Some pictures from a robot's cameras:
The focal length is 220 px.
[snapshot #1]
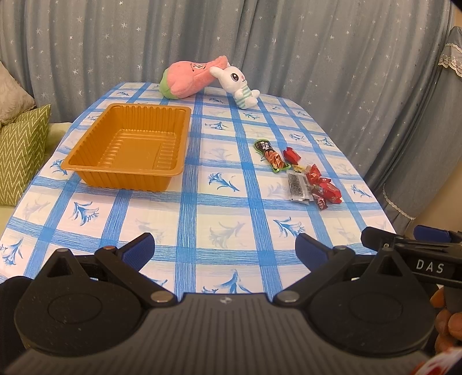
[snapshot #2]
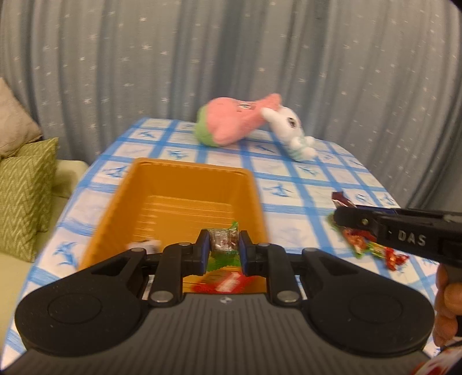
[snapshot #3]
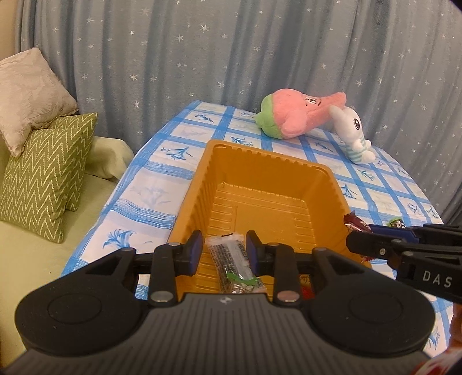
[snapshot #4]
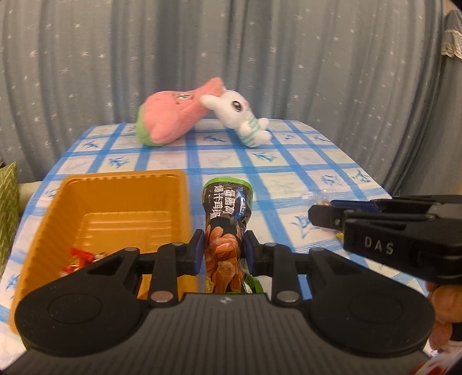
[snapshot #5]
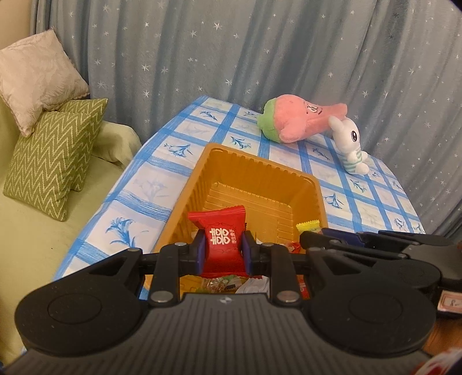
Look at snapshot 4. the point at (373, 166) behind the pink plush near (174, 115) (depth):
0.578 metres
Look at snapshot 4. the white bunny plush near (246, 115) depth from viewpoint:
0.505 metres
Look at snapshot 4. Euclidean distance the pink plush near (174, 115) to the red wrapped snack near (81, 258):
0.364 metres
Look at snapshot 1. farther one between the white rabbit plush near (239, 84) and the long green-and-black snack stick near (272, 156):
The white rabbit plush
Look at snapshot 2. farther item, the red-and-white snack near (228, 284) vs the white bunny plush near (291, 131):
The white bunny plush
